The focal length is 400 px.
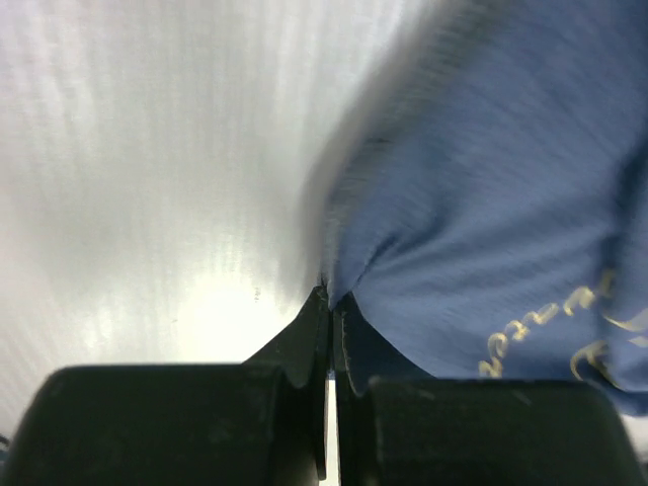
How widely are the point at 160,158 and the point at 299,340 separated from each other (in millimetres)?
59

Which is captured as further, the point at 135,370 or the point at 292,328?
the point at 292,328

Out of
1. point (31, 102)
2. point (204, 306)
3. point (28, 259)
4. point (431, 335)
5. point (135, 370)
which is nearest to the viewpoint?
point (135, 370)

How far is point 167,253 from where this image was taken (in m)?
0.125

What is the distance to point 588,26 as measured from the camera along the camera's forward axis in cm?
9.7

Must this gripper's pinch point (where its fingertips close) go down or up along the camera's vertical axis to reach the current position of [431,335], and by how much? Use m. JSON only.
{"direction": "down", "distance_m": 0.023}

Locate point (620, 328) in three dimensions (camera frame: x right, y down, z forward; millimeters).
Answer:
(141, 41, 189)

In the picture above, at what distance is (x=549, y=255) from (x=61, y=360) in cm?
19.8

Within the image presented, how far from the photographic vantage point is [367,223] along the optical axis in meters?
0.132

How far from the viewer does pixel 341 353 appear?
0.277 ft

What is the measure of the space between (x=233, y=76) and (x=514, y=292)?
0.139 meters

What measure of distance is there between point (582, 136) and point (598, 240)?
0.051 meters

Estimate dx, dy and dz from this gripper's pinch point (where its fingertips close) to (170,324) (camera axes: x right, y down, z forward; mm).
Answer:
(-61, 12, 0)

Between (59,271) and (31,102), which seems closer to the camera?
(31,102)

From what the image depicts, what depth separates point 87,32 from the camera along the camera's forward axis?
0.264ft

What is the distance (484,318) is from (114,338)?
155 mm

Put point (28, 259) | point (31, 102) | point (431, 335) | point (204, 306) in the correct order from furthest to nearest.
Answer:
point (431, 335), point (204, 306), point (28, 259), point (31, 102)

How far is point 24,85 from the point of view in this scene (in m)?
0.086

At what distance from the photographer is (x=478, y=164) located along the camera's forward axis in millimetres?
125

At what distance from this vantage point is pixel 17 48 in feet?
0.264

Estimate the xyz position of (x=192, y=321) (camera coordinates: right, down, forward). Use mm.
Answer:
(-52, 30, 150)

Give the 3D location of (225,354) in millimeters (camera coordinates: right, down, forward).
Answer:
(-45, 48, 169)

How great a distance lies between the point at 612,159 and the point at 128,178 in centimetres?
14.7

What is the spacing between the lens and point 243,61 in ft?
0.292

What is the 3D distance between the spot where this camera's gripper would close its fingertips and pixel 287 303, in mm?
18

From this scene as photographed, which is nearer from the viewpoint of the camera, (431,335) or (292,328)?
(292,328)

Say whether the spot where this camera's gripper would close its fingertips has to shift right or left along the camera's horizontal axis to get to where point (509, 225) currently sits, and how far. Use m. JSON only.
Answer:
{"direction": "right", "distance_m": 0.064}
